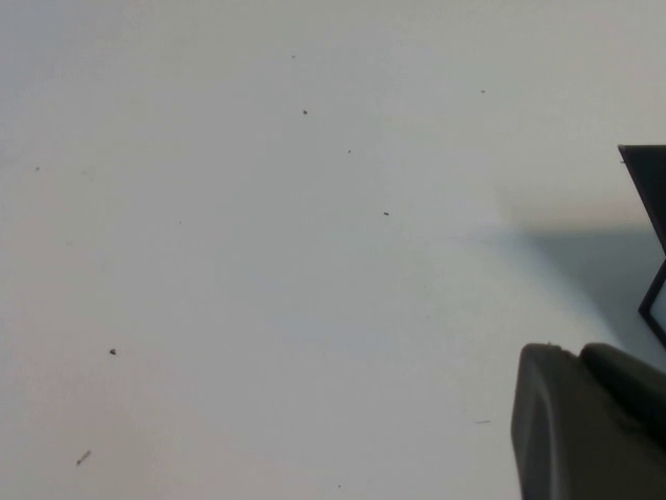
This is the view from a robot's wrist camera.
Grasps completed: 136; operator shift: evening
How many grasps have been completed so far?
136 grasps
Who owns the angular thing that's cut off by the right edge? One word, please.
Unknown
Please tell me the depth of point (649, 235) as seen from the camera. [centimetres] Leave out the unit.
37.8
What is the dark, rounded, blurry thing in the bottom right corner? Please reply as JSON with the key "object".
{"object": "gripper finger"}
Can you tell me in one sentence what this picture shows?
A mostly bare, pale surface with scattered dark specks, a black-edged object partly in view on the right, and a dark gripper finger in the bottom right corner.
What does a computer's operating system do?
It manages the computer's hardware and lets other programs run on it.
